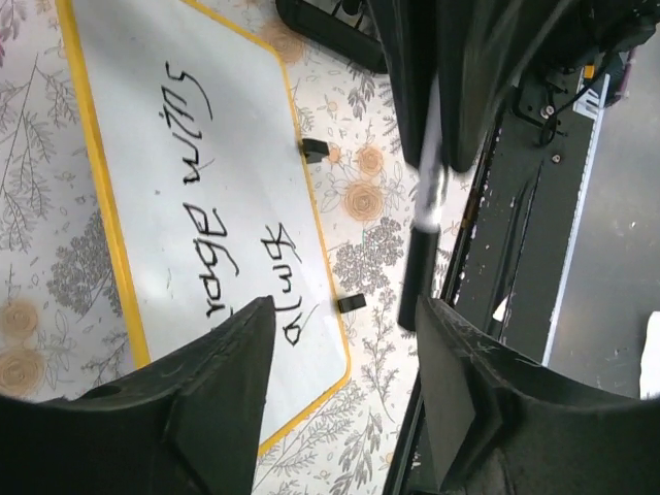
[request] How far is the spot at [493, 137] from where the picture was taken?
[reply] 48.5 cm
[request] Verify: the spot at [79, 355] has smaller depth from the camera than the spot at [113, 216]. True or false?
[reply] false
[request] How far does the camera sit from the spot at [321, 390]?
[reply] 34.6 cm
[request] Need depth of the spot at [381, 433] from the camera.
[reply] 42.5 cm
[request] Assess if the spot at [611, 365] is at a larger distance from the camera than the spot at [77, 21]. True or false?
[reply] true
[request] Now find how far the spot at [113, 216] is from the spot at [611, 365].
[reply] 53.4 cm
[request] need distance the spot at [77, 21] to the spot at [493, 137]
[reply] 40.3 cm
